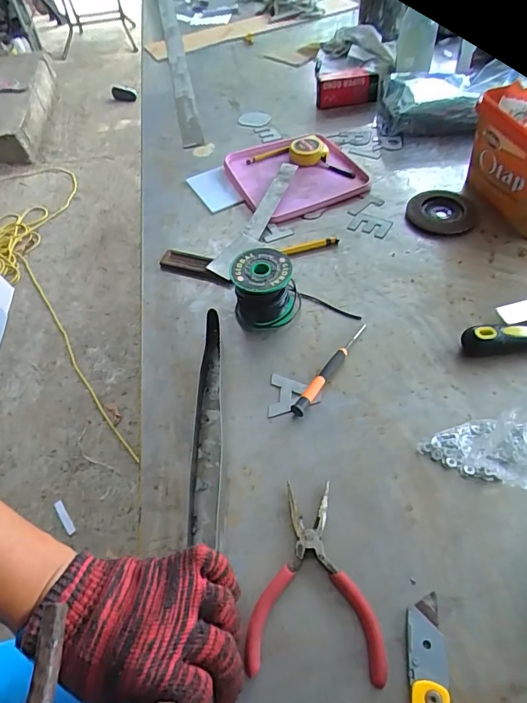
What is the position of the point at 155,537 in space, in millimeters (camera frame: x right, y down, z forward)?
(-95, 164, 401)

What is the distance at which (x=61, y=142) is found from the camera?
2.318 meters

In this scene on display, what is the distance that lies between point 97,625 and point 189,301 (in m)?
0.377

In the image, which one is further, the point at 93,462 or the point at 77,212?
the point at 77,212

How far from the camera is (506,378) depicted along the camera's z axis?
0.466 metres

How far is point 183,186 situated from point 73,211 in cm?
150.9

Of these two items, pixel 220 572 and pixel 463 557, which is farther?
pixel 463 557

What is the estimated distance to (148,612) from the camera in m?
0.303

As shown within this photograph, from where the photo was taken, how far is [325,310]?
558 millimetres

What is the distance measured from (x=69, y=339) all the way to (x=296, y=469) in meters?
1.355

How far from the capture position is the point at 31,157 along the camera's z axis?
216.4 centimetres

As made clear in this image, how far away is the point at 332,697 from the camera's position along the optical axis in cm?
32.5

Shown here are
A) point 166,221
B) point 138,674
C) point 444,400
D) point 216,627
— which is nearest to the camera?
point 138,674

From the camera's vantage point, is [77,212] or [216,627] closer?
[216,627]

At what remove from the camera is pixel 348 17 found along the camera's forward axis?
1282 mm

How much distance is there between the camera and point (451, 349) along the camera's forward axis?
506 millimetres

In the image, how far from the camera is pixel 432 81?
2.721 ft

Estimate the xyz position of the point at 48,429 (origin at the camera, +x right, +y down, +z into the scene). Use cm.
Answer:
(-64.4, 23.5, 136.6)

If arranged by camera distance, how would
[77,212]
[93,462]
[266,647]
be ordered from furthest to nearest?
1. [77,212]
2. [93,462]
3. [266,647]

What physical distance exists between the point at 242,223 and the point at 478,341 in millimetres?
363

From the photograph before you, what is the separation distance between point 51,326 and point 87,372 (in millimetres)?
271

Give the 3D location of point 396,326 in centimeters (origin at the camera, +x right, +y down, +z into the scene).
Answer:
(15.5, -2.9, 53.3)

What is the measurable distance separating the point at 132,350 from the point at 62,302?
37.7 cm
